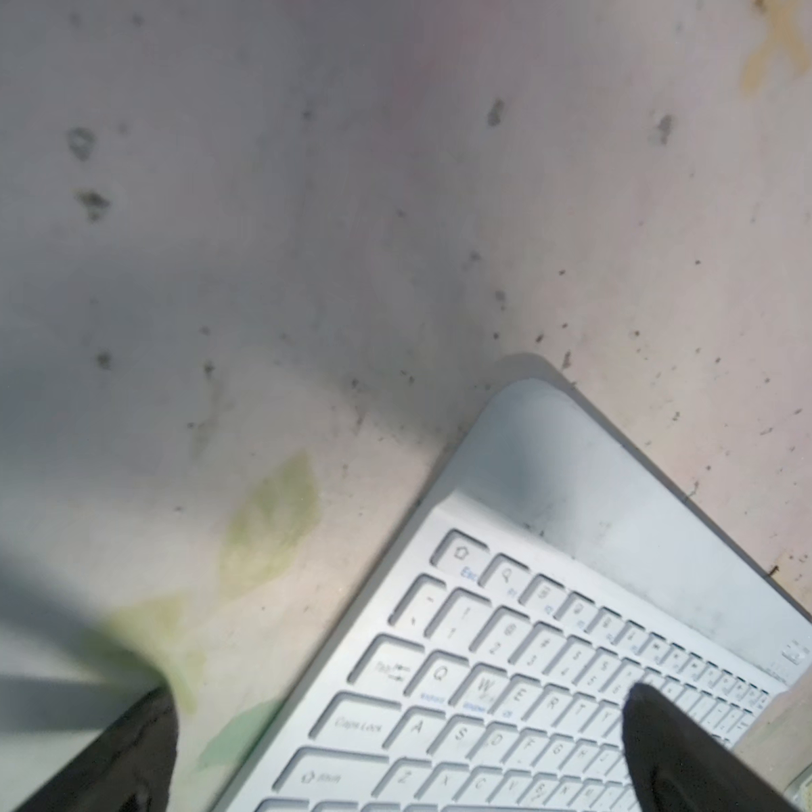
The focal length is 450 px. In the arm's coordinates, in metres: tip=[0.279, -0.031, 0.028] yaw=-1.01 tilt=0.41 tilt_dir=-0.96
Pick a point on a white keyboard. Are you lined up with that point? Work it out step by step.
White keyboard: at (457, 700)
Going straight down, the gripper lands at: (375, 633)
Offset right in the image ≈ 0.024 m
Offset up in the image ≈ -0.037 m
Image right, in the arm's axes = (cos(yaw), sin(yaw)) = (cos(-1.01), sin(-1.01)) = (0.532, -0.847)
Image up, in the arm's axes = (-sin(yaw), cos(yaw)) = (0.847, 0.532)
Move = offset right × image right + offset up × image up = 0.024 × (0.532, -0.847) + (-0.037) × (0.847, 0.532) = (-0.019, -0.040) m
New position = tip + move = (0.279, -0.031) + (-0.019, -0.040) = (0.260, -0.071) m
Length of the move = √((-0.019)² + (-0.040)²) = 0.044 m
Lined up (within 0.02 m)? 0.044 ≥ 0.02, so no
